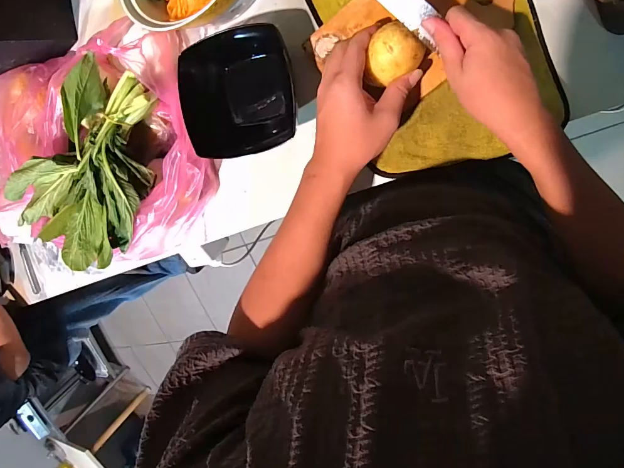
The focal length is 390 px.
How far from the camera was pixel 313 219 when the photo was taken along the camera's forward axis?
14.28 inches

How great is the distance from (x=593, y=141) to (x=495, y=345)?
146.1 centimetres

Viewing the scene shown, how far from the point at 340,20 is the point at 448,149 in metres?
0.190

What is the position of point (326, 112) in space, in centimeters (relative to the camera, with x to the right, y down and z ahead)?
(1.2, -11.1, 34.3)

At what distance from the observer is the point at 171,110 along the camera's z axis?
0.427 m

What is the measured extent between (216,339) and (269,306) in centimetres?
6.2

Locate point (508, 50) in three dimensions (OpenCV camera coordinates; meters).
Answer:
(0.156, -0.147, 0.256)

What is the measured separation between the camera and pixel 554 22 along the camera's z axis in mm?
315

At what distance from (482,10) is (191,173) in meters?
0.390

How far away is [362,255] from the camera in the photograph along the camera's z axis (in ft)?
1.093

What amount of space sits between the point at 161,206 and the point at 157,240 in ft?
0.296

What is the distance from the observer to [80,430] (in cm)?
198.3

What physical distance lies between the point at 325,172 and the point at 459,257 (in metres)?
0.146

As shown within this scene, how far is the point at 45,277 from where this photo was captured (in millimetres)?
788

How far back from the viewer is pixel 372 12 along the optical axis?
1.182ft

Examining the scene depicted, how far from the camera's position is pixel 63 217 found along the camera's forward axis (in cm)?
42.4

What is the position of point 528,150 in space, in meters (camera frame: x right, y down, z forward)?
(0.174, -0.066, 0.272)

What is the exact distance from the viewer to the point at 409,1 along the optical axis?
0.282 meters
